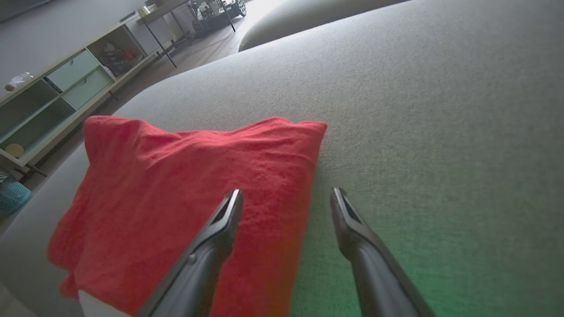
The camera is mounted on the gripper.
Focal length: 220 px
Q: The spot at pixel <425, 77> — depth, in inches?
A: Close to 6.3 in.
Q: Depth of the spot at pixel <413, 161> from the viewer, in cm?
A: Roughly 12.7 cm.
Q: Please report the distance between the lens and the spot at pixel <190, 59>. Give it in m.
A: 2.133 m from the camera.
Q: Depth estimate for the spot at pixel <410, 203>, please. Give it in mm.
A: Around 116 mm.
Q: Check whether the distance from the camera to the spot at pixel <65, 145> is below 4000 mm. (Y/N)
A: Y.
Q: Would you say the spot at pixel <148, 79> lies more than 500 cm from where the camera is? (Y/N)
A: N.
